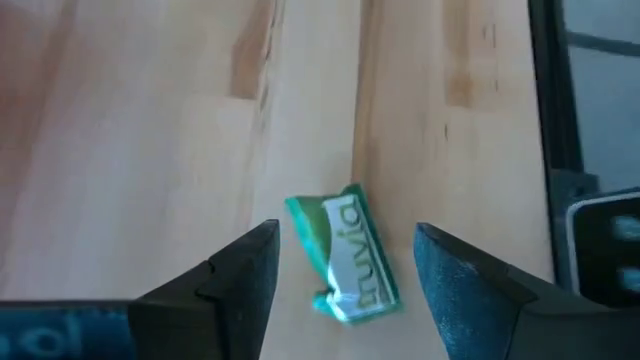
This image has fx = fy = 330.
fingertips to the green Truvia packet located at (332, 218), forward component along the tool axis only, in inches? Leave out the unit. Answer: 0.6
